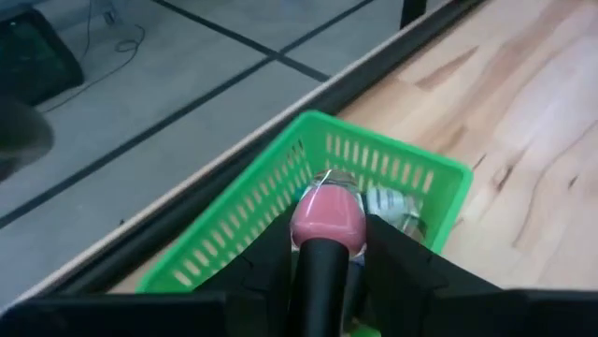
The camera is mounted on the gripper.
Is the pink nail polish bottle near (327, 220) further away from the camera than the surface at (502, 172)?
No.

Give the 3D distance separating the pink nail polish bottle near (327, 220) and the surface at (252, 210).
11 cm.

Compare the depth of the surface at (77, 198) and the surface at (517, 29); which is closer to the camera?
The surface at (517, 29).

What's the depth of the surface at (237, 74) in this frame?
206 cm.

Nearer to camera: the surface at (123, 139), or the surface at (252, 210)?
The surface at (252, 210).

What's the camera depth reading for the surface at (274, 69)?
202 cm.

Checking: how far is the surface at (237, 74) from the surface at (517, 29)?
190 cm.

